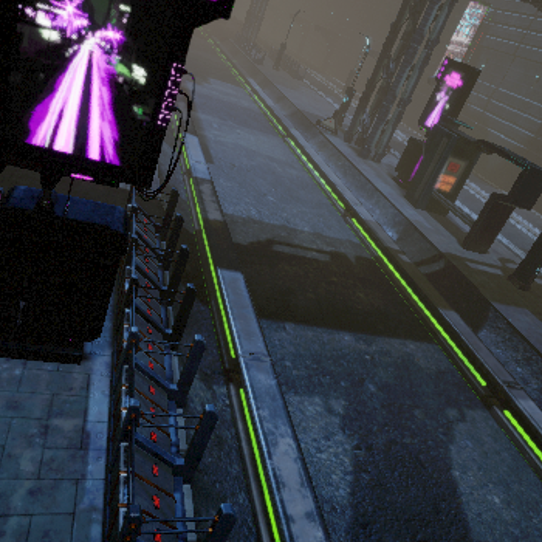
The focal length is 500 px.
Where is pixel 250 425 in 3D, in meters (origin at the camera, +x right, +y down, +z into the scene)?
(-0.34, 2.61, 8.63)

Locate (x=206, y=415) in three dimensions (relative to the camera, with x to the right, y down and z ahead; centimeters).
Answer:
(-71, 160, 564)

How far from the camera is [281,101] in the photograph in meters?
35.1

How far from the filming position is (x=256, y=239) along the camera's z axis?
15.6m

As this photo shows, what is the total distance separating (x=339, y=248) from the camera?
17322 mm

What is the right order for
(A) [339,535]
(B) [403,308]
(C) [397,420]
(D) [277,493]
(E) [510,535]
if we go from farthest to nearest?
(B) [403,308]
(C) [397,420]
(E) [510,535]
(A) [339,535]
(D) [277,493]

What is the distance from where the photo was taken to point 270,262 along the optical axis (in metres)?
14.5

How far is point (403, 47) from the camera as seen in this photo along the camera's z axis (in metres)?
25.8

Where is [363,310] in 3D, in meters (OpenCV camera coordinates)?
(2.63, 1.09, 14.05)

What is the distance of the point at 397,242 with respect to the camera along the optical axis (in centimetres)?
1897

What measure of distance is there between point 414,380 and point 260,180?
450 inches

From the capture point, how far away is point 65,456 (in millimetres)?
6023

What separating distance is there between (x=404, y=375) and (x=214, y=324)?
15.7ft

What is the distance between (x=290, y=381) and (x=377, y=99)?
21.3 meters

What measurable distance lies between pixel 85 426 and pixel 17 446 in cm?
79

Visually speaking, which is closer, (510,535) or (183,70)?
(183,70)

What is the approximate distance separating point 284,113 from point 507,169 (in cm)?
1618

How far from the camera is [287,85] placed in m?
39.9

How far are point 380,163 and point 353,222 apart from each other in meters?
8.60

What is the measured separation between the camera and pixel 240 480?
308 inches

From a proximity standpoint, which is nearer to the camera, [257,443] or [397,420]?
[257,443]

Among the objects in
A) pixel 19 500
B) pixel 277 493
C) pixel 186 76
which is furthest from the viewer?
pixel 186 76

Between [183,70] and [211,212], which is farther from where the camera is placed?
[211,212]
